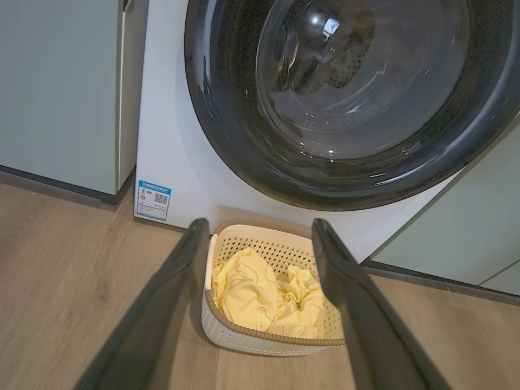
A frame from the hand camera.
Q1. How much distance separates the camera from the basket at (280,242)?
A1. 605 millimeters

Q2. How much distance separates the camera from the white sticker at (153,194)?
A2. 572 millimeters

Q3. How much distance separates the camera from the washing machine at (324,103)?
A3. 443 millimeters

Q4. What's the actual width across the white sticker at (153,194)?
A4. 68 millimeters

